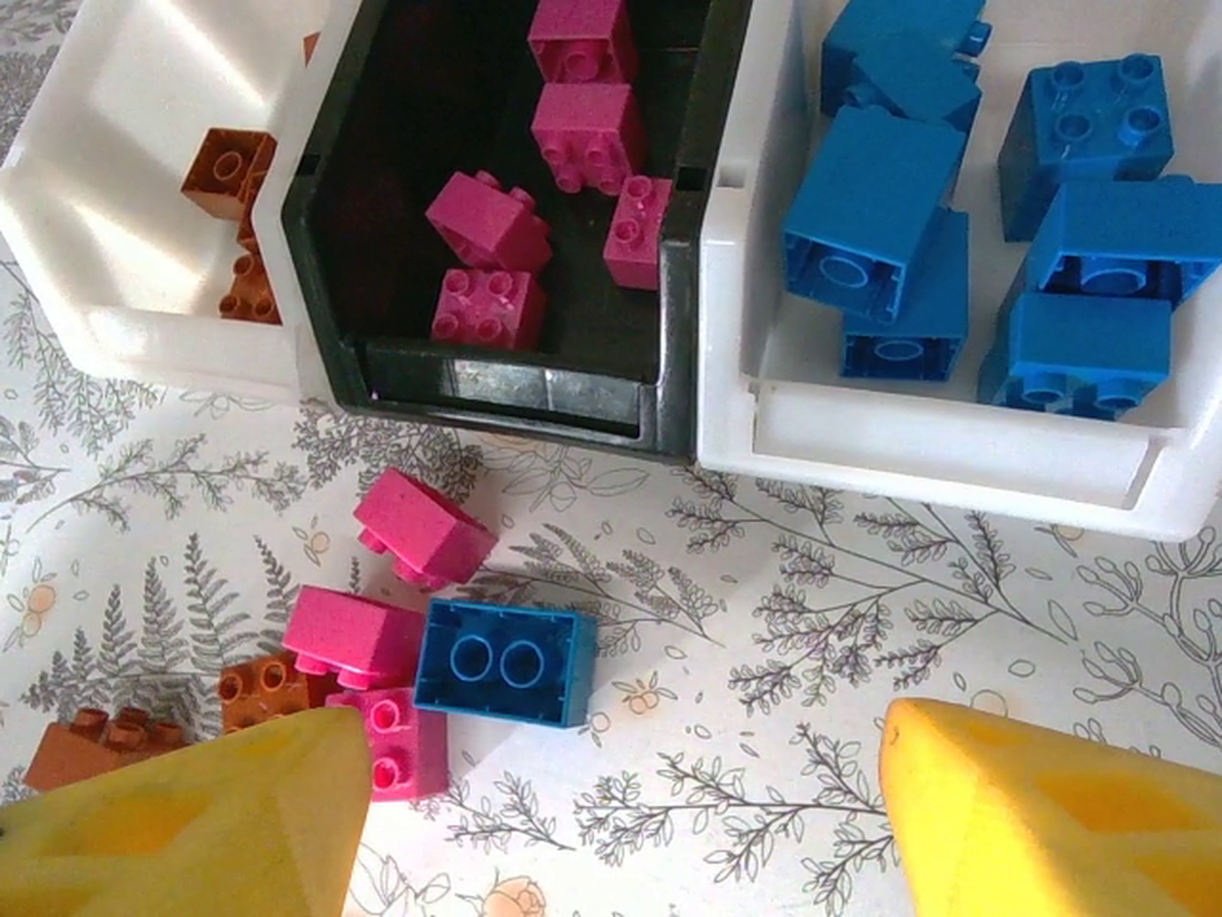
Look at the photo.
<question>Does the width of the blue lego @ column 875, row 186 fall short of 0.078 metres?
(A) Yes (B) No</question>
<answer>A</answer>
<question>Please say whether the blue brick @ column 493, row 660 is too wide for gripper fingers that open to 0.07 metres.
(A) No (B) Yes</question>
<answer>A</answer>
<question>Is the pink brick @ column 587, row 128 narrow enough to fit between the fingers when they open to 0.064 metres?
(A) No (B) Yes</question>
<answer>B</answer>
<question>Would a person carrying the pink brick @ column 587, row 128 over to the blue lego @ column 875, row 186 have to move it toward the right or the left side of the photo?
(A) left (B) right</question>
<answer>B</answer>
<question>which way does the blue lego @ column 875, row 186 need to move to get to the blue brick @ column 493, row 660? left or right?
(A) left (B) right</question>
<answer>A</answer>
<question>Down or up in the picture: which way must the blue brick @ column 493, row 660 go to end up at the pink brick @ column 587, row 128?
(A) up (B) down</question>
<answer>A</answer>
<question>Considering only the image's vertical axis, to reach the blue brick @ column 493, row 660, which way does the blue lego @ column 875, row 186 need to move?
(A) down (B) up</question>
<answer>A</answer>
